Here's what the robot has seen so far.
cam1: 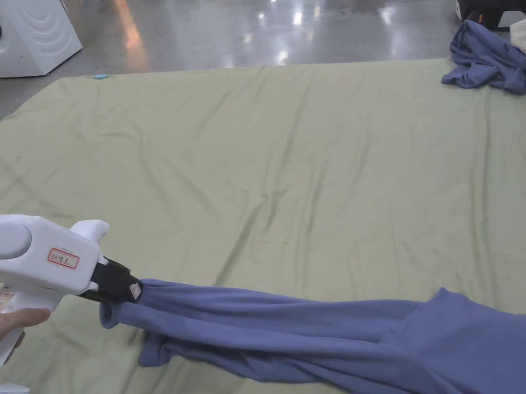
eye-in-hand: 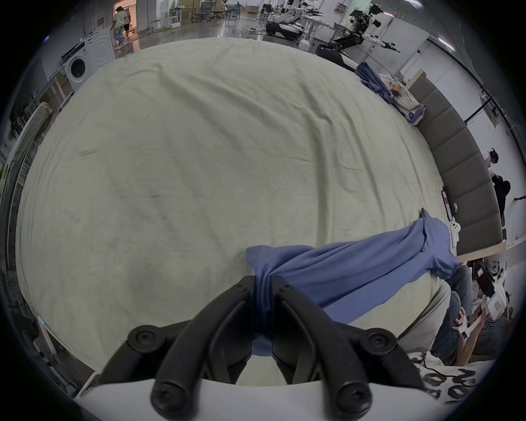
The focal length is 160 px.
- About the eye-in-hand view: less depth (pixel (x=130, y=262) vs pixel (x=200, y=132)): pixel (x=130, y=262)
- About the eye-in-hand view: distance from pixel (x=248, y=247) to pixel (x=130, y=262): 14.9 centimetres
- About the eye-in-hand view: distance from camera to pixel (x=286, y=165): 21.7 centimetres
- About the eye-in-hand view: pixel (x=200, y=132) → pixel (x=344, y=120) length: 32.3 centimetres
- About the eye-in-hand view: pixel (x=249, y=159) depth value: 20.8 centimetres
